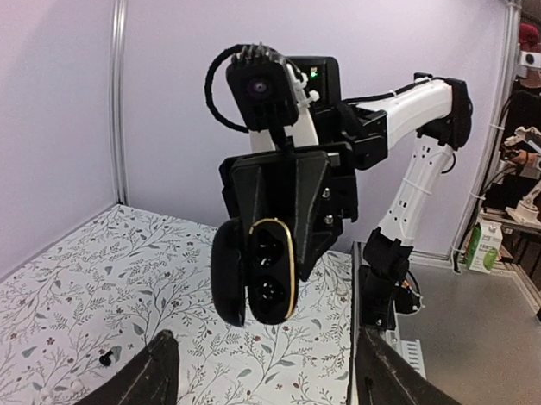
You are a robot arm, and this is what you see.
The camera is separated from the spot at [331, 87] by 0.267 metres.
From the camera, the spot at [191, 312] is more distant than the spot at [210, 373] by 0.112 metres.
The spot at [22, 300] is at a depth of 0.412 metres.
